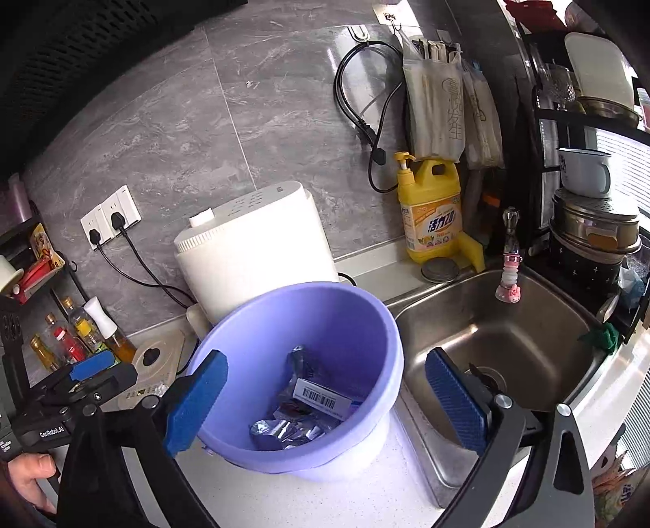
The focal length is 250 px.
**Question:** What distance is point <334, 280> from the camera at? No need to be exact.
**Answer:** Close to 339 mm.

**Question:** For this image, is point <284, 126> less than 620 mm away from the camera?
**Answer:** Yes

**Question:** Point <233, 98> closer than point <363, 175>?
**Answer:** Yes

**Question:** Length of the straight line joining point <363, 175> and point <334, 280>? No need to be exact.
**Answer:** Roughly 264 mm.

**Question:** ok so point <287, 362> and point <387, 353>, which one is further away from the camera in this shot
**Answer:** The more distant is point <287, 362>.

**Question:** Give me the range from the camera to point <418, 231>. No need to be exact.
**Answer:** Approximately 478 mm.

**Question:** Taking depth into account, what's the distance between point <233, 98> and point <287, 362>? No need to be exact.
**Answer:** My estimate is 465 mm.

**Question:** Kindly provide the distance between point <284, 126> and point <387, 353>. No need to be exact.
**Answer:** 432 mm or so.

